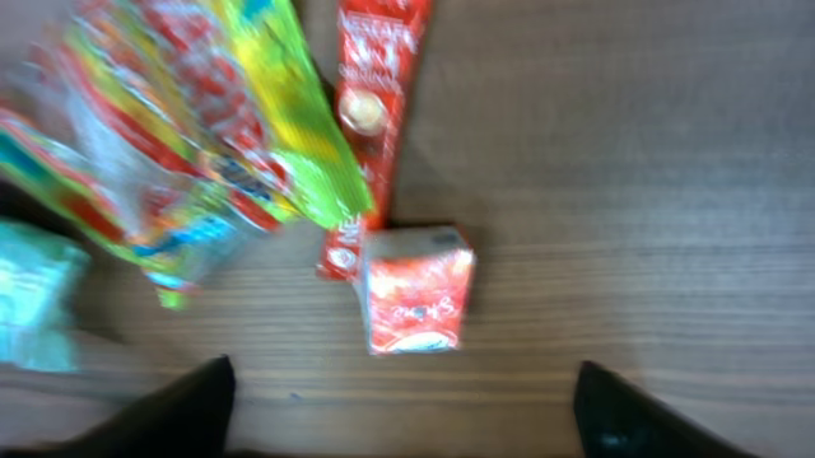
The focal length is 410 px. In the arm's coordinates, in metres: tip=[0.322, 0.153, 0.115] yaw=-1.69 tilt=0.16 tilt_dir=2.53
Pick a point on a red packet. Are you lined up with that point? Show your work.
Red packet: at (420, 260)
Going straight down, the gripper lands at: (425, 159)
Gap right in the image ≈ 0.000 m
Gap up in the image ≈ -0.037 m
Image right, in the arm's axes = (cos(yaw), sin(yaw)) = (cos(-1.69), sin(-1.69)) = (-0.119, -0.993)
Image up, in the arm's axes = (-sin(yaw), cos(yaw)) = (0.993, -0.119)
Move = gap right · image right + gap up · image up = 0.000 · (-0.119, -0.993) + (-0.037) · (0.993, -0.119) = (-0.037, 0.004) m
New position = tip + move = (0.322, 0.153) + (-0.037, 0.004) = (0.285, 0.157) m
Distance to move = √((-0.037)² + 0.004²) = 0.037 m
Lined up (within 0.02 m)? 0.037 ≥ 0.02, so no
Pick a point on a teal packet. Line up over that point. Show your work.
Teal packet: at (43, 261)
Going straight down, the gripper lands at: (425, 159)
Gap right in the image ≈ -0.205 m
Gap up in the image ≈ -0.057 m
Image right, in the arm's axes = (cos(yaw), sin(yaw)) = (cos(-1.69), sin(-1.69)) = (-0.119, -0.993)
Image up, in the arm's axes = (-sin(yaw), cos(yaw)) = (0.993, -0.119)
Move = gap right · image right + gap up · image up = -0.205 · (-0.119, -0.993) + (-0.057) · (0.993, -0.119) = (-0.032, 0.210) m
New position = tip + move = (0.322, 0.153) + (-0.032, 0.210) = (0.290, 0.363) m
Distance to move = √((-0.032)² + 0.210²) = 0.212 m
Lined up before the move (within 0.02 m)? 0.212 ≥ 0.02, so no
